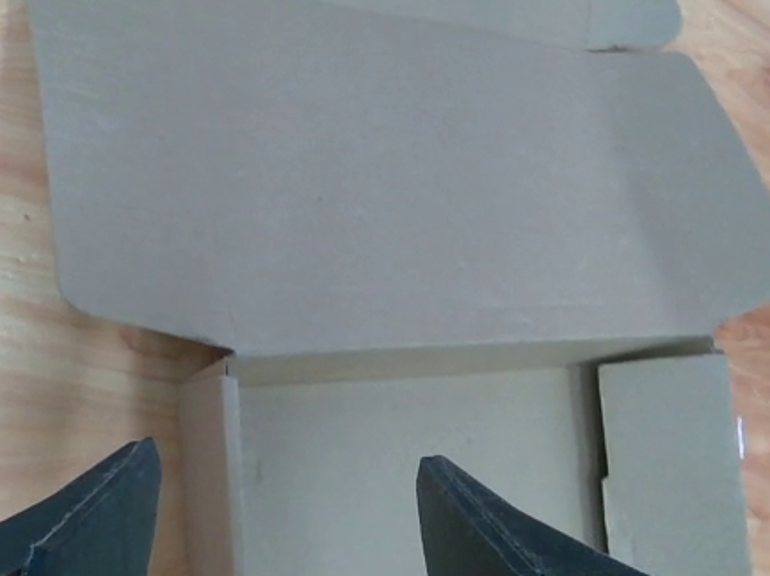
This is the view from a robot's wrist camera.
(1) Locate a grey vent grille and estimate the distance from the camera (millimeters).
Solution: can't see any grey vent grille
